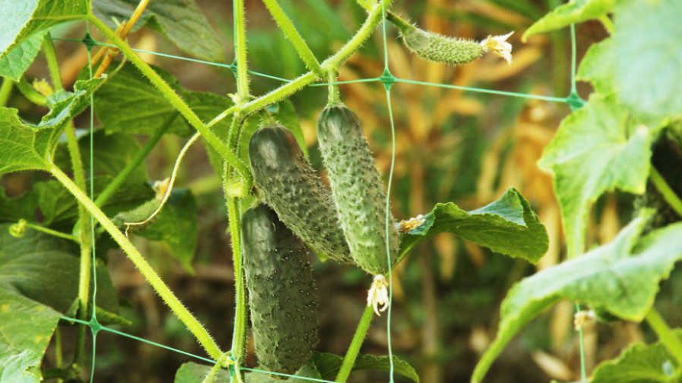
Operator: What is the range offset of the young cucumber at (278, 291) behind the cucumber leaf at (595, 162), in cm? Digits only.
Robot: 10.9
Operator: the surface at (599, 165) further from lens than the surface at (275, 201)
Answer yes or no.
Robot: No.
Operator: distance from the cucumber leaf at (595, 162) to the dark green cucumber at (356, 188), in cm? Digits only.
Robot: 13.6
Operator: Need the farther of the dark green cucumber at (356, 188) and the surface at (637, 27) from the camera.
Robot: dark green cucumber at (356, 188)
Operator: How far is the surface at (271, 180) from where the picture was taken, in cm? Digits only.
Robot: 73.7
